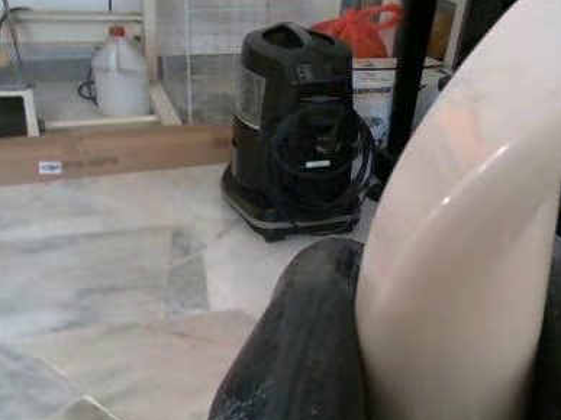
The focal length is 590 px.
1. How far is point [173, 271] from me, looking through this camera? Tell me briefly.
1232 mm or so.
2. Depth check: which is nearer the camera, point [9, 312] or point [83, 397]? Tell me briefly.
Point [83, 397] is closer to the camera.
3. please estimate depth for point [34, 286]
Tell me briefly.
Looks like 1177 mm.
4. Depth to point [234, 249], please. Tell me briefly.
Maybe 1304 mm.
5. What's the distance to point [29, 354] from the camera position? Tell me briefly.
About 1030 mm from the camera.
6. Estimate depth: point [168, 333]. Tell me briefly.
It's 1082 mm away.
